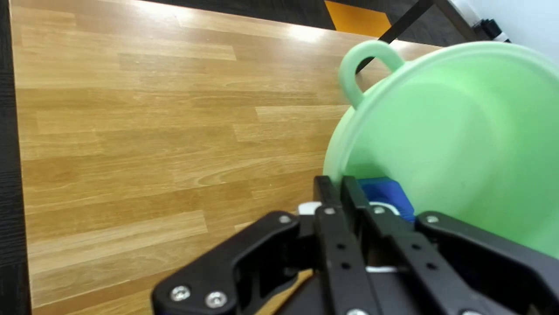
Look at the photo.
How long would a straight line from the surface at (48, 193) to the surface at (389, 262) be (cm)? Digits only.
32.2

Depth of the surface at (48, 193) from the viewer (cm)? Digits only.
30.3

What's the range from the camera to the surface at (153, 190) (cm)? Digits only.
35.0

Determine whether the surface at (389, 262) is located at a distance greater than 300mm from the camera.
No

